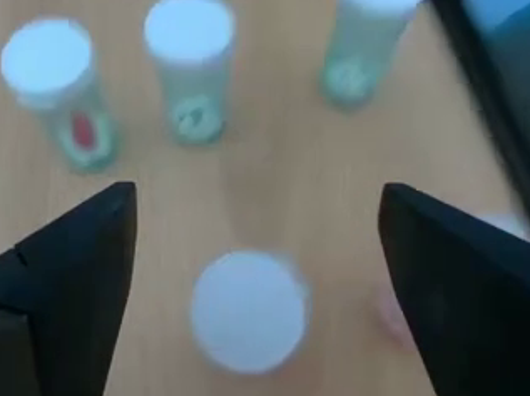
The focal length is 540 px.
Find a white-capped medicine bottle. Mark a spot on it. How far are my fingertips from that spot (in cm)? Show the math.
Where the fingertips would meet: at (257, 216), depth ≈ 11.0 cm
White-capped medicine bottle: at (47, 52), depth ≈ 15.7 cm
Forward = object depth - fingertip depth = 15.7 - 11.0 = 4.7 cm
Right of the fingertips ≈ -5.6 cm
Down from the fingertips ≈ -3.9 cm
Total distance = sqrt(forward^2 + right^2 + down^2) = sqrt(4.7^2 + (-5.6)^2 + (-3.9)^2) = 8.3 cm
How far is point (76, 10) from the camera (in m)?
0.243
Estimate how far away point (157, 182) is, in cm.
20.3
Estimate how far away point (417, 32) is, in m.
0.232
